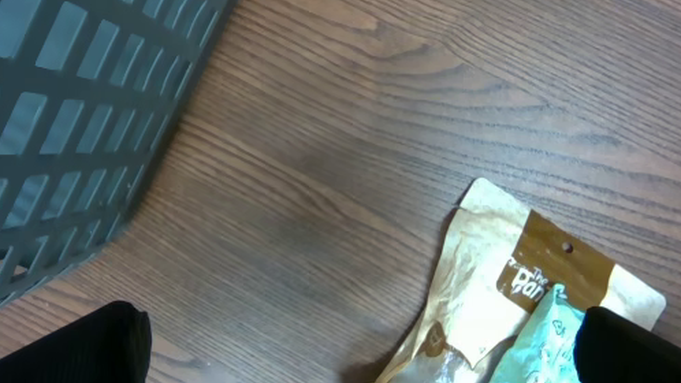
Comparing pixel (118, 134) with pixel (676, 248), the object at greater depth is pixel (676, 248).
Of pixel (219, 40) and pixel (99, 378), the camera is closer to pixel (99, 378).
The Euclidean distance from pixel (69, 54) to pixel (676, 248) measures 0.373 meters.
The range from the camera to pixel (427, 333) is 0.314 meters.
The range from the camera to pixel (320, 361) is 0.334 meters.
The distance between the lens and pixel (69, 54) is 0.175 meters.
